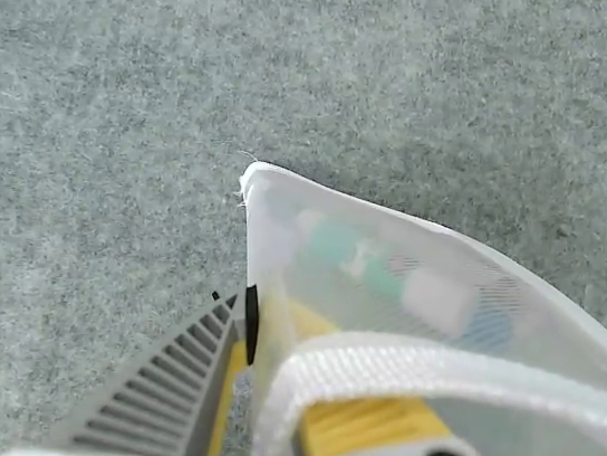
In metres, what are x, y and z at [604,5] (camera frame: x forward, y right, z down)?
(0.318, 0.184, -0.137)

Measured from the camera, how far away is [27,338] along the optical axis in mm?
249

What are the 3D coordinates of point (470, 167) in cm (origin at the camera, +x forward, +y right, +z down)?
(29.9, 9.6, -3.5)

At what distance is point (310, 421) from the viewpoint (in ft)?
0.29

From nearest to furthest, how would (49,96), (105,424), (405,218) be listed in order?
(105,424), (49,96), (405,218)

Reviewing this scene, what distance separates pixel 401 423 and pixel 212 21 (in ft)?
0.79

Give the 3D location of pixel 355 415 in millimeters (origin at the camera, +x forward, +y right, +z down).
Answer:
(88, 9, 32)

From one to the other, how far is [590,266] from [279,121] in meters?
0.21

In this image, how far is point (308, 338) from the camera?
10.7 cm

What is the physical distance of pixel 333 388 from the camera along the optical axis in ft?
0.30

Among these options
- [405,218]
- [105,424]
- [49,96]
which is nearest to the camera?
[105,424]

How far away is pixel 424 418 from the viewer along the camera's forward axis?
8.7 centimetres

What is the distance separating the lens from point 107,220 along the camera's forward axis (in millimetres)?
257

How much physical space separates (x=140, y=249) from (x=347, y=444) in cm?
20.3

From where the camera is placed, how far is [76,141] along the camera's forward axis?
0.25 m

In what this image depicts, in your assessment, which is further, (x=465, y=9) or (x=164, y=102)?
(x=465, y=9)

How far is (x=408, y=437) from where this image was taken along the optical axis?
0.08 meters

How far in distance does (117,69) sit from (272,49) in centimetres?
8.2

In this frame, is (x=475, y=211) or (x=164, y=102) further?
(x=475, y=211)

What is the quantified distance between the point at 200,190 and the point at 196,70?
0.208 ft

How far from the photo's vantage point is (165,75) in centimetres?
26.4

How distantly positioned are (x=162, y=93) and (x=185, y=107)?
14 millimetres
